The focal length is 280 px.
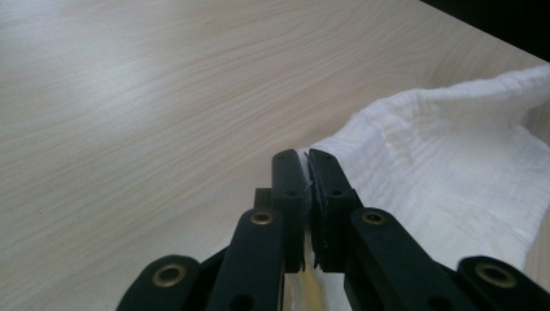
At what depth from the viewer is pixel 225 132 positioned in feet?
0.660

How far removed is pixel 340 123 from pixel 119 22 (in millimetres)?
225

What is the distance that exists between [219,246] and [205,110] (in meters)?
0.105

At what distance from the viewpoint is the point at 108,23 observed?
257 mm

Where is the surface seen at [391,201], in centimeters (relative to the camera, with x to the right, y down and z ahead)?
(7.4, 2.9, 18.0)

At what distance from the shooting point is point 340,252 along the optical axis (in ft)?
0.254

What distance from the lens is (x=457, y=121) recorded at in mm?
212

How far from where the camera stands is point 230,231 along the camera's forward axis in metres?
0.156

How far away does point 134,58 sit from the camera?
233 millimetres

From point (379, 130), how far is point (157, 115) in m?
0.152

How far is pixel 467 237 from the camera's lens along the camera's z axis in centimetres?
17.7

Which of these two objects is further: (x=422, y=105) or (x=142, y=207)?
(x=422, y=105)

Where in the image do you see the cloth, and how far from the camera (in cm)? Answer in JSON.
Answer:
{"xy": [441, 175], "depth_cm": 20.2}

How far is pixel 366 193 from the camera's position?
0.559ft

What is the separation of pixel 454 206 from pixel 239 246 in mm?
183

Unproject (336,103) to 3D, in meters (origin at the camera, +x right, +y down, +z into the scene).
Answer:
(0.054, -0.047, 0.249)

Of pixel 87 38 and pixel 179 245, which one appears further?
pixel 87 38

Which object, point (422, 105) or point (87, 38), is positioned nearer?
point (422, 105)
